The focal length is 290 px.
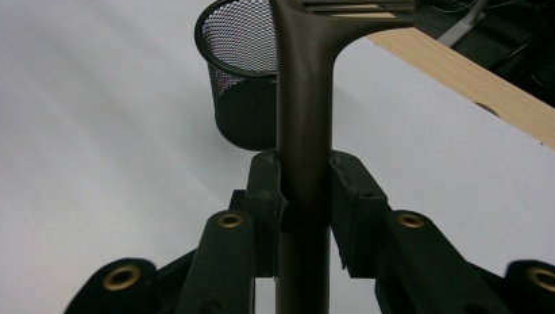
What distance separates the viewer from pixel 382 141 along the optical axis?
11.18 inches

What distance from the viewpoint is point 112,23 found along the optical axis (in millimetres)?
339

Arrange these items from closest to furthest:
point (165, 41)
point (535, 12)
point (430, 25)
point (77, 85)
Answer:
1. point (77, 85)
2. point (165, 41)
3. point (430, 25)
4. point (535, 12)

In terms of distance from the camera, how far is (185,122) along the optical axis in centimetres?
27.9

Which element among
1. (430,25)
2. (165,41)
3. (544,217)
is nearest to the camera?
(544,217)

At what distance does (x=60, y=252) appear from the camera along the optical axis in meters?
0.215

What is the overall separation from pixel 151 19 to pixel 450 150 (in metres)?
0.360

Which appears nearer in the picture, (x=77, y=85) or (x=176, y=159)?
(x=176, y=159)

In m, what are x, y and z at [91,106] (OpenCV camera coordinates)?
(-0.179, -0.049, 0.281)

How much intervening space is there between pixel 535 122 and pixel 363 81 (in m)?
0.212

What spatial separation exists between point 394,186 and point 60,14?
0.414 metres

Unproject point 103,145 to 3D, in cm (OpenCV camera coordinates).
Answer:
(-15.5, -1.0, 26.1)

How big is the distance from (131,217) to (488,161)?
0.325 metres

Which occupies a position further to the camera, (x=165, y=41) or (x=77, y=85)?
(x=165, y=41)

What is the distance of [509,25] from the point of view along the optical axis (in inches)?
58.45

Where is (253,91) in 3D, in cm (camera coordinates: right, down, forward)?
(-1.6, -4.5, 20.1)

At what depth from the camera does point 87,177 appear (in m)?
0.245

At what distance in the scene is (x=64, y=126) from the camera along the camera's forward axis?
0.877ft

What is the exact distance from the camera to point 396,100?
311 millimetres

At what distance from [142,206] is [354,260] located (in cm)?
20.7

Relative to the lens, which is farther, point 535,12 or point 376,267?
point 535,12

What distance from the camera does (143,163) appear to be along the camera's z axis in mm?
255

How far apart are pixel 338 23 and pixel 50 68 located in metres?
0.339
